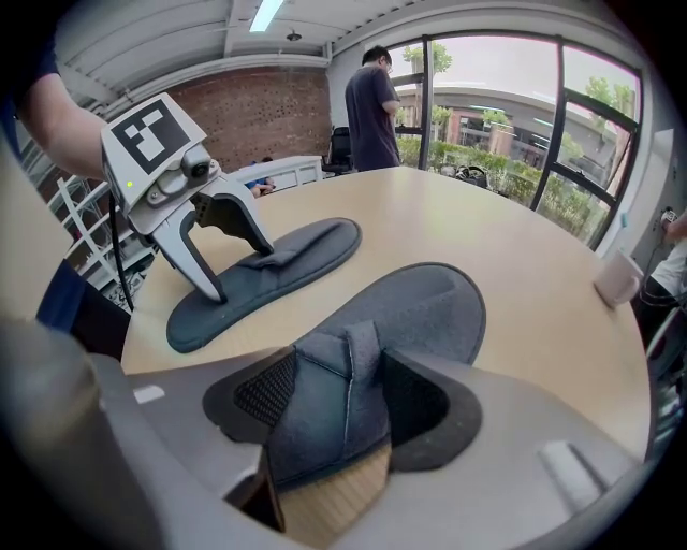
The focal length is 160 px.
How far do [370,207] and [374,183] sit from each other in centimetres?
20.5

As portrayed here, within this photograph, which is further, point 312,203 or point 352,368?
point 312,203

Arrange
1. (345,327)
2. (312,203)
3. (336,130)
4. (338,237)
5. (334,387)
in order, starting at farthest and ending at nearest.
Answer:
(336,130) > (312,203) > (338,237) > (345,327) > (334,387)

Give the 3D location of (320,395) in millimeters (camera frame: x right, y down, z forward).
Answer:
(-12, 75, 80)

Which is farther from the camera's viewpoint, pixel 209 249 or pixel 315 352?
pixel 209 249

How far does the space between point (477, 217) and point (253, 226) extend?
0.395 meters

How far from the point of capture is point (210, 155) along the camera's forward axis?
1.879m

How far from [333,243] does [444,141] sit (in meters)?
2.725

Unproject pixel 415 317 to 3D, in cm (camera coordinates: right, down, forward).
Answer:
(5.2, 3.4, 10.3)

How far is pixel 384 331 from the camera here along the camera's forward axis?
102mm

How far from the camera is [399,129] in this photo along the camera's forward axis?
2.025 m

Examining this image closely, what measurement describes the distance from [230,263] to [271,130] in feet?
11.089

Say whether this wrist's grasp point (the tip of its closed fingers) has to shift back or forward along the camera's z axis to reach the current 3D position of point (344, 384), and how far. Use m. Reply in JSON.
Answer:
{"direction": "back", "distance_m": 0.022}

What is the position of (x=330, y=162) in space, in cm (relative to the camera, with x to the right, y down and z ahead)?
(-22.1, -205.4, 279.1)

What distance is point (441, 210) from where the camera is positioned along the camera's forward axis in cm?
28.5

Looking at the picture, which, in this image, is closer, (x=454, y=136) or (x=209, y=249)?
(x=209, y=249)

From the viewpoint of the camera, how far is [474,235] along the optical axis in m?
0.215

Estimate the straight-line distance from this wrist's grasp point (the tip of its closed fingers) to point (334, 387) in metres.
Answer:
0.029

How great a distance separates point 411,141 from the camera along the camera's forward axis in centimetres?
202.5

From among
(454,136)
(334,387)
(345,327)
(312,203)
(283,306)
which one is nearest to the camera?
(334,387)

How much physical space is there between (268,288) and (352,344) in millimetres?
101

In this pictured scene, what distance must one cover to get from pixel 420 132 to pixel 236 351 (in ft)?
9.712

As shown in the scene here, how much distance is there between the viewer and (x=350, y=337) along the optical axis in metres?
0.100

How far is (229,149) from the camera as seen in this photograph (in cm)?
201.3

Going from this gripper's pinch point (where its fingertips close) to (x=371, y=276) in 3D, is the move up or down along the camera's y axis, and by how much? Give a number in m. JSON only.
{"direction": "up", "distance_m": 0.045}

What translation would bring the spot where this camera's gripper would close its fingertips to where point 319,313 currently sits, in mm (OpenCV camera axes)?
(-12, -14, 29)

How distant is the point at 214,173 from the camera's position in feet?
0.411
